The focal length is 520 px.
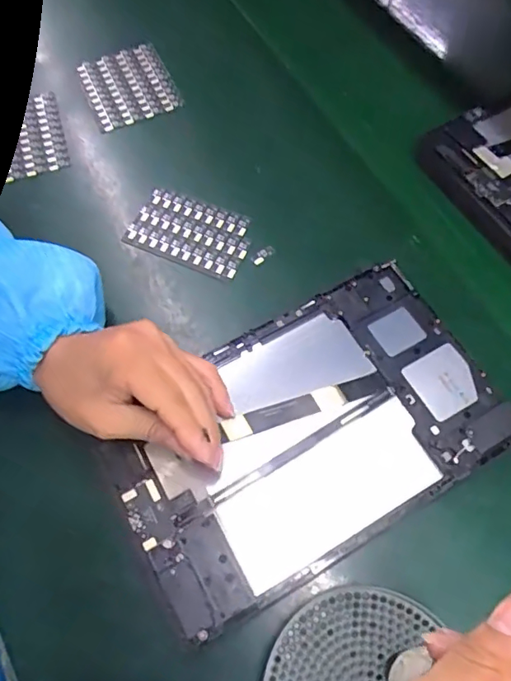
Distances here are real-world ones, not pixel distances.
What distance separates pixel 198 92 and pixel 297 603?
0.66 m

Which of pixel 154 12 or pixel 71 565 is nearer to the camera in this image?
pixel 71 565

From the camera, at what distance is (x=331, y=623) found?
299 mm

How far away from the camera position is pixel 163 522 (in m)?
0.31

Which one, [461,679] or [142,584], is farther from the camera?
[142,584]

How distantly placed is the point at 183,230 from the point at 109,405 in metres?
0.18

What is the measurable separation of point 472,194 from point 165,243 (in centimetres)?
25.3

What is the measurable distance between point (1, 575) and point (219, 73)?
62.0cm

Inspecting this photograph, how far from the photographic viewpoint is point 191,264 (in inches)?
16.35

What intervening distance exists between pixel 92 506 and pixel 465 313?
30.7 centimetres

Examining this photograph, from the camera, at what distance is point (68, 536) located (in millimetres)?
335

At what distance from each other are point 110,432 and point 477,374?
0.23 meters

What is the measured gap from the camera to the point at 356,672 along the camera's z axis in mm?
288

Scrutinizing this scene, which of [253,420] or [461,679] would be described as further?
[253,420]

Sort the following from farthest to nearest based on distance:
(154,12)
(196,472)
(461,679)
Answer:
1. (154,12)
2. (196,472)
3. (461,679)

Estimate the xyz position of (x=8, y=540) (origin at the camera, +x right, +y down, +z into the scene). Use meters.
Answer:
(-0.159, 0.129, 0.332)

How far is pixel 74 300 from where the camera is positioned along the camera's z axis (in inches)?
13.52

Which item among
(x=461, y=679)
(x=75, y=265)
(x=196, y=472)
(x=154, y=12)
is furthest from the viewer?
(x=154, y=12)

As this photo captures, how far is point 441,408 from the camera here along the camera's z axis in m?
0.33

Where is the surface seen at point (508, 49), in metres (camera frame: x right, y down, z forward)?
(0.319, -0.367, 0.653)

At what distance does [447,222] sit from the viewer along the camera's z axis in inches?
17.33

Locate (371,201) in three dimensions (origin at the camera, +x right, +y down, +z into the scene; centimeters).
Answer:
(11.1, -13.3, 49.4)

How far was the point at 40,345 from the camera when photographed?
0.31 m
